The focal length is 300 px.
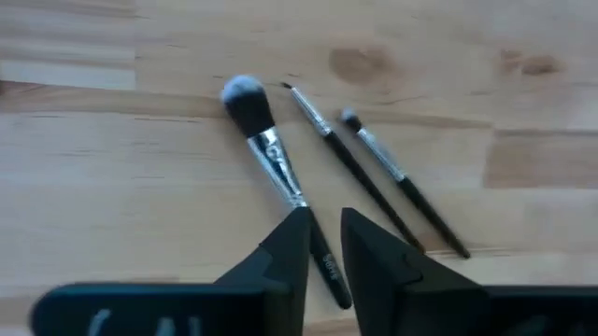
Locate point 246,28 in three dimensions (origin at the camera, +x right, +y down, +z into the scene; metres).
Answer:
(-0.026, -0.068, 0.144)

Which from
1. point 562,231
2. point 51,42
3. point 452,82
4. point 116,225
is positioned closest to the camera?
point 51,42

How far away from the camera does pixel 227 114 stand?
151 millimetres

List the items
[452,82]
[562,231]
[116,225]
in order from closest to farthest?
[116,225] < [452,82] < [562,231]

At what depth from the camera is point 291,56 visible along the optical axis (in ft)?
0.50

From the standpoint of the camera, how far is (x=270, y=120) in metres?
0.15

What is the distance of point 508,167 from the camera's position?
0.20 metres

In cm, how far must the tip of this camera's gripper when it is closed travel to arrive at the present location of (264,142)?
5.9

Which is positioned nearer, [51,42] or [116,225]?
[51,42]

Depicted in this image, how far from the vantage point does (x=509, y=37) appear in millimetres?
179

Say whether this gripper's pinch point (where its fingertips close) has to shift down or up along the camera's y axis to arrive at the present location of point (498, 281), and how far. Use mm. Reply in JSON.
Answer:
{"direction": "down", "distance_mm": 63}

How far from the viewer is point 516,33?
179 mm

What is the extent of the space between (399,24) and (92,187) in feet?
0.58

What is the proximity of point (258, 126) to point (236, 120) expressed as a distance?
0.44 inches

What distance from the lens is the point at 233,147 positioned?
15.5 cm

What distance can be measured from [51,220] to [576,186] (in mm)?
329

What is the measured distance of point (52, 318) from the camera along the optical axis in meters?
0.04

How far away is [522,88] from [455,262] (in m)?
0.12

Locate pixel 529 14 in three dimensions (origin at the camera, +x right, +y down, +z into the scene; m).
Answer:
(0.136, -0.093, 0.178)

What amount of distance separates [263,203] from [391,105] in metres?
0.09

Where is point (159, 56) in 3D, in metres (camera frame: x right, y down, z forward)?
(-0.065, -0.053, 0.138)

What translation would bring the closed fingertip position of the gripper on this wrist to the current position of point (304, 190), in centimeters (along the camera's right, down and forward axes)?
(-0.8, -0.8, 6.0)

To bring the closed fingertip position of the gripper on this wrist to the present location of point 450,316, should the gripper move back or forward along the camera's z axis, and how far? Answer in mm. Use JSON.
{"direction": "back", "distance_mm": 67}

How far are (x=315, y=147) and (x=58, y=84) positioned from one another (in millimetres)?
122

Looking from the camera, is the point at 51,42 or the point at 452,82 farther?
the point at 452,82

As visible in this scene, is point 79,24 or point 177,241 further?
point 177,241

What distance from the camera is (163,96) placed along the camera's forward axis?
0.468 ft
